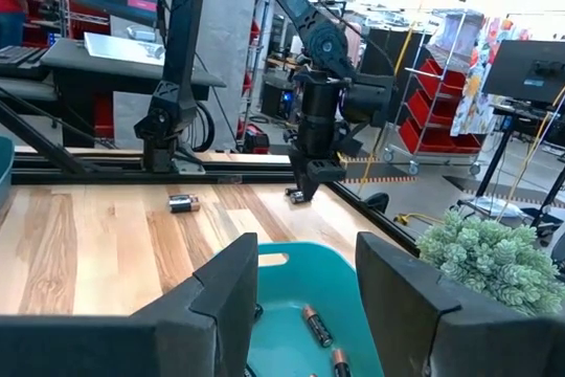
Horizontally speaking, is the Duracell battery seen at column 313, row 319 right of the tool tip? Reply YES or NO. YES
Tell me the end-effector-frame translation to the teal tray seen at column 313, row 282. 3.6 centimeters to the right, 17.8 centimeters down, 23.0 centimeters forward
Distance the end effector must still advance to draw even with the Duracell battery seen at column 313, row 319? 19.9 centimeters
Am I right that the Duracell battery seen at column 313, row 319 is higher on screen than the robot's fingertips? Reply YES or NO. NO
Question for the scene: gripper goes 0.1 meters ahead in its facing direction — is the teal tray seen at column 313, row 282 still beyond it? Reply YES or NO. YES
